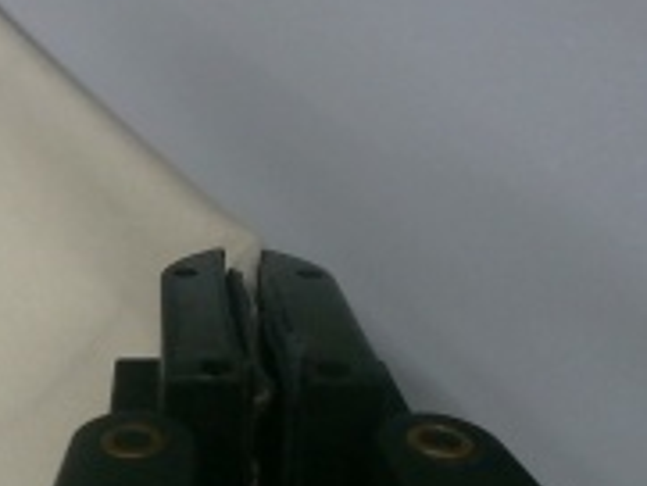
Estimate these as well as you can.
- point (420, 198) camera depth: 6.4 inches
- point (266, 76) camera depth: 6.7 inches
- point (12, 269) camera depth: 5.3 inches
- point (166, 148) camera depth: 6.2 inches
- point (509, 33) camera depth: 7.3 inches
